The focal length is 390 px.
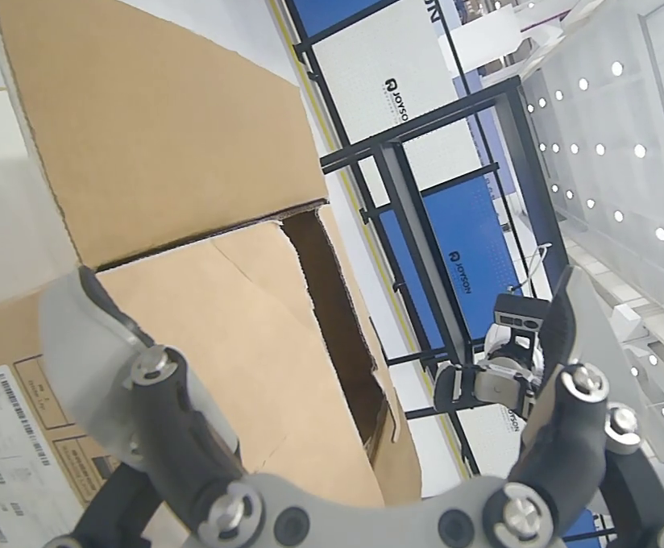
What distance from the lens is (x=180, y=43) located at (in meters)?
0.218

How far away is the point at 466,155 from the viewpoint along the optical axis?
2.857 metres

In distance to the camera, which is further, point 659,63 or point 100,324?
point 659,63

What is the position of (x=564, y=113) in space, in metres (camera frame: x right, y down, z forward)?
(4.008, -2.783, 6.083)

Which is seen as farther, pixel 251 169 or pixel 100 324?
pixel 251 169

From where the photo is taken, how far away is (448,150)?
2892 millimetres

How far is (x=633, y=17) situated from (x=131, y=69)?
6.349 m

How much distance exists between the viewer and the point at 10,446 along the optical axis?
0.193m

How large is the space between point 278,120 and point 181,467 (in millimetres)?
301

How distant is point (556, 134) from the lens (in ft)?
20.480

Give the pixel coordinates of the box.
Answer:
(222,338)

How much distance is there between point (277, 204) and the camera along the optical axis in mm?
295

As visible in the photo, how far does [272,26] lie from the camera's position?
2646 mm

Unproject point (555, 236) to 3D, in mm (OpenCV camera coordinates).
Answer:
(538, -89, 871)

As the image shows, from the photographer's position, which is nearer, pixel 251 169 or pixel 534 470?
pixel 534 470

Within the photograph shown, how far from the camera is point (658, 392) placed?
5119 millimetres

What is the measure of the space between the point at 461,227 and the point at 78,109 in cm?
308.9
